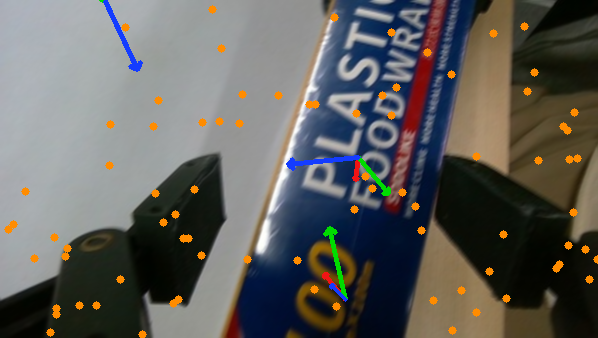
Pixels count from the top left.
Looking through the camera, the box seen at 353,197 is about 9.7cm away.
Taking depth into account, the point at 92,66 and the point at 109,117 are 4.1cm apart.
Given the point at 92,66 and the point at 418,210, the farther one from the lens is the point at 92,66.
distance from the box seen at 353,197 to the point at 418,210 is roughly 1.9cm
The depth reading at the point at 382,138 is 10.1cm.
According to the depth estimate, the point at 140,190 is 18.9cm from the camera.
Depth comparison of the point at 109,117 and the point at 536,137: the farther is the point at 536,137.
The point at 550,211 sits 6.4cm from the camera.
